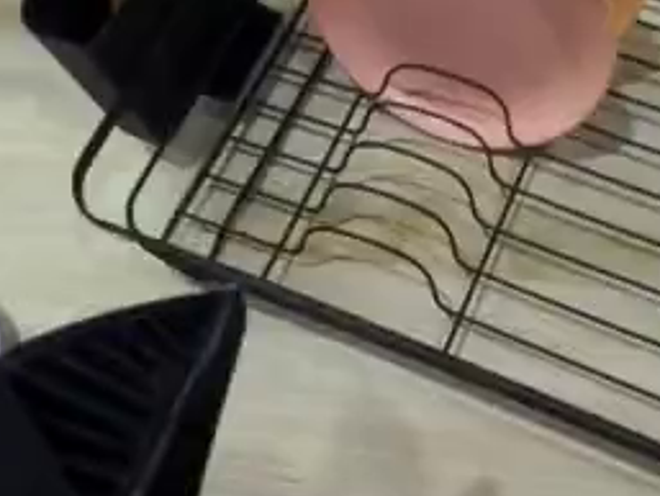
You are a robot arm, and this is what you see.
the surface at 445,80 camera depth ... 53.8 centimetres.
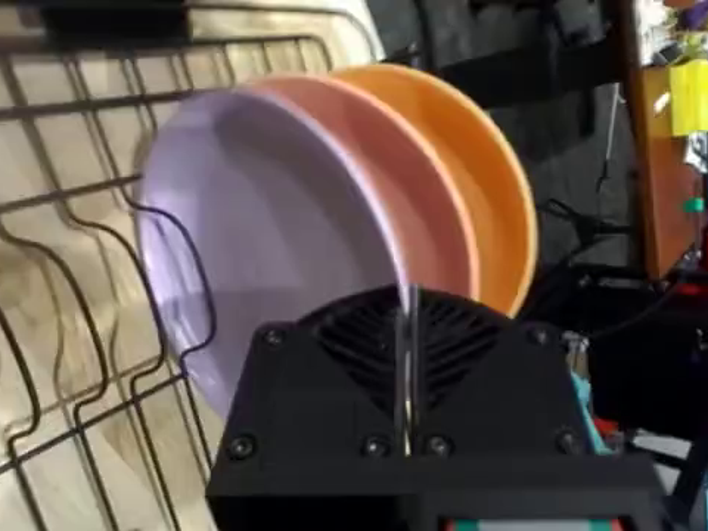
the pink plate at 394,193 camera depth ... 25.4 centimetres.
